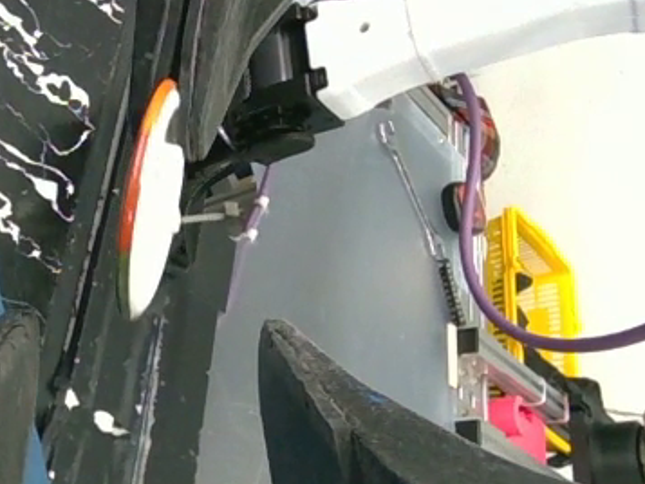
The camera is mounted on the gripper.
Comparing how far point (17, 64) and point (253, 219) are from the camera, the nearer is point (17, 64).
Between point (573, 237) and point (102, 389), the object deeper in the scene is point (573, 237).
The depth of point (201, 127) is 141 millimeters.
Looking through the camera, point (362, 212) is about 824 millimeters away.
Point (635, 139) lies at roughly 2277 millimeters from the camera.
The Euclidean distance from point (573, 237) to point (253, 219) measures 1552 millimeters.
